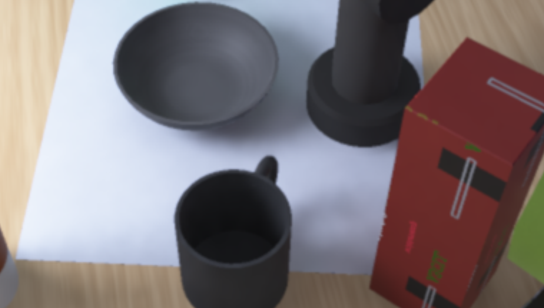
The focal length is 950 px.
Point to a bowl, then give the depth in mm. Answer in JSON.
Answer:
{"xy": [195, 65], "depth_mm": 823}

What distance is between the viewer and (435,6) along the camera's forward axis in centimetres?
87.7

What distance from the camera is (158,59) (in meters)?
0.819

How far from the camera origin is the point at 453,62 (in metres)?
0.553

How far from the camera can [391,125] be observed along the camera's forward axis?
756mm

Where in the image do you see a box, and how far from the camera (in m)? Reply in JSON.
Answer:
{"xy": [461, 181], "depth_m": 0.545}

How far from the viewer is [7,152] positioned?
76.8 cm

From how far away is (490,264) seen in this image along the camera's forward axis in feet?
2.144

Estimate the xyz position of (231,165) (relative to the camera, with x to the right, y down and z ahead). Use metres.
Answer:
(-0.033, 0.009, 0.764)

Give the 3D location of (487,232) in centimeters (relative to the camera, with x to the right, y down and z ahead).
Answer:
(12.7, 4.6, 56.2)

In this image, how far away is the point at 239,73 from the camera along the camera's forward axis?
2.677 feet

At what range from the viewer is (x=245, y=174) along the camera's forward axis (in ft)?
2.170
